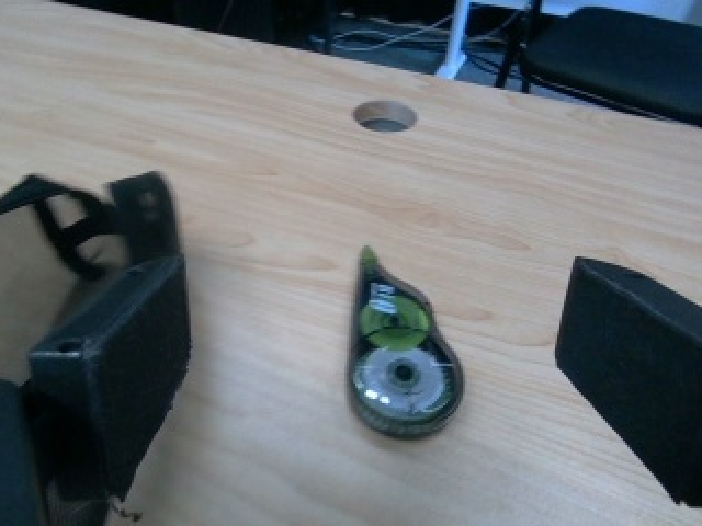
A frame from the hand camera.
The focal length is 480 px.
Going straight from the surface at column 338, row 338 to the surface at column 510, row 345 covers 8.1 centimeters.
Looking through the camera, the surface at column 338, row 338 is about 22.7 centimeters away.
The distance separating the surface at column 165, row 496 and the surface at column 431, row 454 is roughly 10.3 centimeters.
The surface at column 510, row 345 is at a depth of 23.0 centimeters.
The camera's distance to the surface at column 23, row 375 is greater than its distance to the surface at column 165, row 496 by 2.9 centimeters.
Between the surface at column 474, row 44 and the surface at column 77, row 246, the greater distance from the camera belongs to the surface at column 474, row 44.
